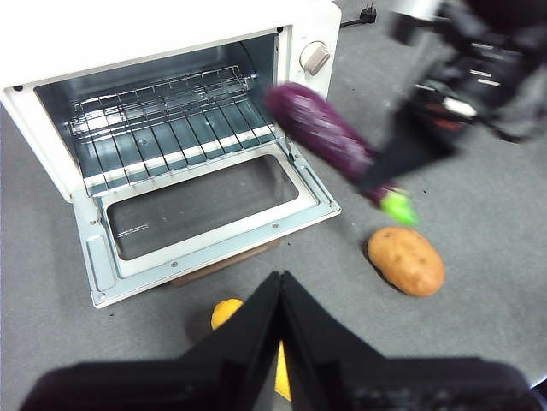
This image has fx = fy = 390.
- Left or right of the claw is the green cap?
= right
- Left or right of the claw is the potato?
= right
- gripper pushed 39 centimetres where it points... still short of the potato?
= no
